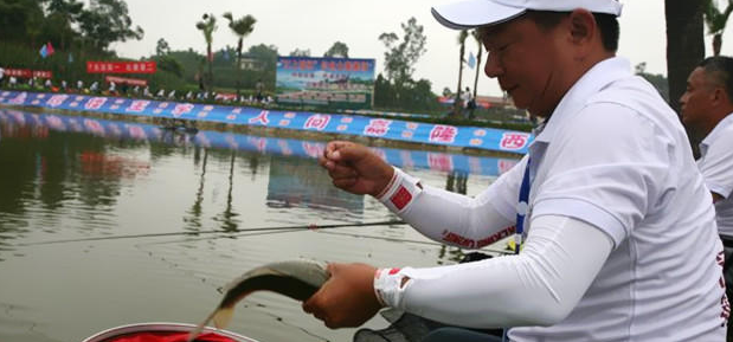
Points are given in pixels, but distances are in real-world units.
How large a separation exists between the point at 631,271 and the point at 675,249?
0.11 m

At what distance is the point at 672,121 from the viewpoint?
4.91 feet

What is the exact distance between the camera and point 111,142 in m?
19.4

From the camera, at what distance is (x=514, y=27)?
1.62m

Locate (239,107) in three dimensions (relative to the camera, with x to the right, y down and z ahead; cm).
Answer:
(-608, -306, 3370)

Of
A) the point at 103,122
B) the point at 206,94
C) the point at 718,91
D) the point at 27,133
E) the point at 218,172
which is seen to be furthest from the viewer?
the point at 206,94

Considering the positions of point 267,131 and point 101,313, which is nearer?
point 101,313

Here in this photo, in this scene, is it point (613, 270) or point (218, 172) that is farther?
point (218, 172)

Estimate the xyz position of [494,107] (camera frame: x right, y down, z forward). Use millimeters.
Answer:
(10764, -5415, 60841)

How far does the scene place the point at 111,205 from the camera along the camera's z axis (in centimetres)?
923

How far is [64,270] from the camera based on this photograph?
596 centimetres

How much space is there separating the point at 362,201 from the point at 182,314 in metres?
6.72

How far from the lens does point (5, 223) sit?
7.60 m

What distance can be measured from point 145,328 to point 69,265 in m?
4.20

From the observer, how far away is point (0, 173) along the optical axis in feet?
37.1

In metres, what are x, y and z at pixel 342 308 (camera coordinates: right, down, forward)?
(-0.05, 0.30, 1.57)

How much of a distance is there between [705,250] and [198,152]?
17.9m

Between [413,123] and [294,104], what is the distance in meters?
10.9

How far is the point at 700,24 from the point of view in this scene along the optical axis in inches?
198

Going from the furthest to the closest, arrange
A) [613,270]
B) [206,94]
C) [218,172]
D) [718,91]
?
[206,94], [218,172], [718,91], [613,270]

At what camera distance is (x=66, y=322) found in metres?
4.73

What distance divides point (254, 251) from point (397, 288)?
585 cm
